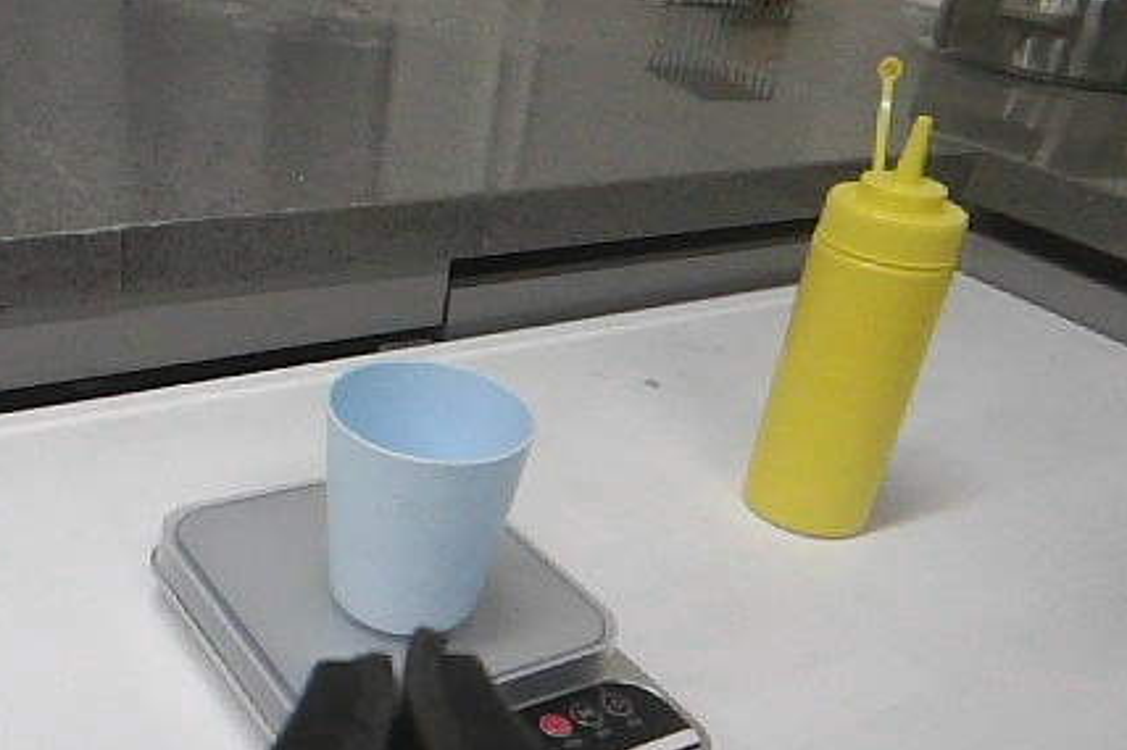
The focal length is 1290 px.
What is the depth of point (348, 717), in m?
0.11
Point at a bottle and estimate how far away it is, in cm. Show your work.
Pixel: (854, 346)
Edges: (801, 280), (938, 326)
Apparent span = √((938 - 801)² + (326 - 280)²) = 145 px
Physical span ≈ 6.2 cm
Depth = focal length · physical span / apparent span = 1290 · 6.2 / 145 = 55.2 cm
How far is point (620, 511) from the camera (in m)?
0.64
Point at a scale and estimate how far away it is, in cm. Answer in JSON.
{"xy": [248, 577], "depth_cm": 49.4}
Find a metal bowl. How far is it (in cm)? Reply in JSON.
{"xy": [1078, 19], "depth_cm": 124.4}
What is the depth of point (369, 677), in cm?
12.0
